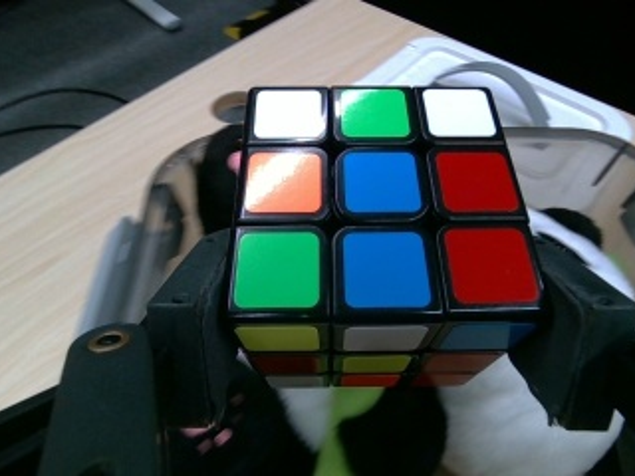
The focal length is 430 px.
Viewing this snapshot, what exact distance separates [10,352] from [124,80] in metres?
1.450

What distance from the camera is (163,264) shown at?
186mm

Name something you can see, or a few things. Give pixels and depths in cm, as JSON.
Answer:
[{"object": "cube", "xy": [380, 211], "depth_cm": 8.6}]

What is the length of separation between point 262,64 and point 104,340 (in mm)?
451

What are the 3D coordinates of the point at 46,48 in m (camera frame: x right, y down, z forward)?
(-1.006, -0.705, 1.628)

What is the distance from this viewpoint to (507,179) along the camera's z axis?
8.9cm

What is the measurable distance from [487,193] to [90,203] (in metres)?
0.351

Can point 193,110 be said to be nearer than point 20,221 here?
No

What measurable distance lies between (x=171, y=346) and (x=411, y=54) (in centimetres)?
46.6

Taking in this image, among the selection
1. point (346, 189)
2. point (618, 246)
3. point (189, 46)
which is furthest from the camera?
point (189, 46)

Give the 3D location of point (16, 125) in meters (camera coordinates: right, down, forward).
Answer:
(-0.942, -0.352, 1.376)

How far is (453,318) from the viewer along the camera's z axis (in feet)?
0.246

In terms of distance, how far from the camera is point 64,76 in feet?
5.003

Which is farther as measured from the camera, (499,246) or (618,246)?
(618,246)

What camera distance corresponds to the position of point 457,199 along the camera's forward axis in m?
0.086

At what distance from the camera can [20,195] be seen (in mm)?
366

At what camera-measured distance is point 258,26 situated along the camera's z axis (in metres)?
1.708

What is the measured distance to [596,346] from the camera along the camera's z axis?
0.221 ft
